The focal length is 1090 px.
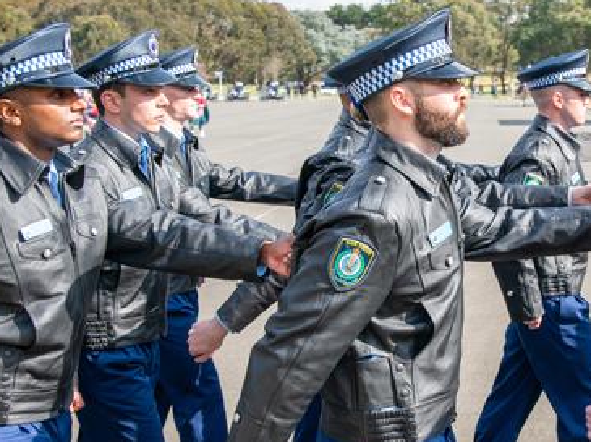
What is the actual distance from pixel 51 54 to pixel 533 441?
3.75m

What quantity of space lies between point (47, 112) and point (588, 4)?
261 feet

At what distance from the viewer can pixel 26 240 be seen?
3084 mm

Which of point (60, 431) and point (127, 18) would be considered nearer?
point (60, 431)

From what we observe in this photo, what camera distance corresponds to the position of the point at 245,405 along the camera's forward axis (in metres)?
2.74

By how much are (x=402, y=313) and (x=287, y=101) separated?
71687mm

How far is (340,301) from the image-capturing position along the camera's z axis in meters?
2.62

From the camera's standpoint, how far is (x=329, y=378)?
2846 millimetres

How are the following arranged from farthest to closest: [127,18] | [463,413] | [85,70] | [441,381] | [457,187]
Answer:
[127,18]
[463,413]
[85,70]
[457,187]
[441,381]

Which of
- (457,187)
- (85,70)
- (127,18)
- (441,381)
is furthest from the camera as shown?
(127,18)

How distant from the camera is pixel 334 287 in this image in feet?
8.58

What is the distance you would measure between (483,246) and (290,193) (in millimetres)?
2577

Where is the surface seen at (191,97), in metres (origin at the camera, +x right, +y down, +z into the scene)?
(-0.54, -0.64, 5.83)

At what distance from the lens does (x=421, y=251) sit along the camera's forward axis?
275cm

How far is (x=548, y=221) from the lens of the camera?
3.18m

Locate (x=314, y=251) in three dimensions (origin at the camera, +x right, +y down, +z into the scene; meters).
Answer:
(0.05, 0.08, 2.69)

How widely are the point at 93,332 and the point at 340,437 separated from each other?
148cm

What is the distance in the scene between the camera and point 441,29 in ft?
9.79

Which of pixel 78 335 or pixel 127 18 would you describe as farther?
pixel 127 18

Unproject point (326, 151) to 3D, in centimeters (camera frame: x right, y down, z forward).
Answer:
(15, -33, 514)

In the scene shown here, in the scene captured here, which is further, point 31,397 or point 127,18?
point 127,18

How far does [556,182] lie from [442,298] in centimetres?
243

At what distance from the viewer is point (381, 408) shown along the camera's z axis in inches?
108
